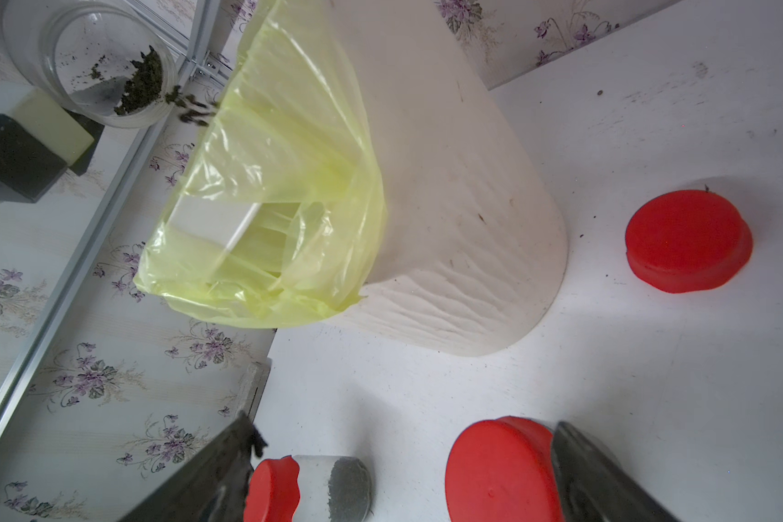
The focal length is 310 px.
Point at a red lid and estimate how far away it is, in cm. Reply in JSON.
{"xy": [688, 232], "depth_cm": 22.2}
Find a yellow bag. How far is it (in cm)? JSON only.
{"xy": [283, 161], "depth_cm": 12.0}
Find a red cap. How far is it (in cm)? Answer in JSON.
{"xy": [274, 494], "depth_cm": 30.5}
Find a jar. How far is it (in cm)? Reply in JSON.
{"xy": [308, 498], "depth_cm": 32.1}
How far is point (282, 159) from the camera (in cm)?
11.9
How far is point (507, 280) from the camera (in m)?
0.247
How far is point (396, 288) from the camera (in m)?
0.198
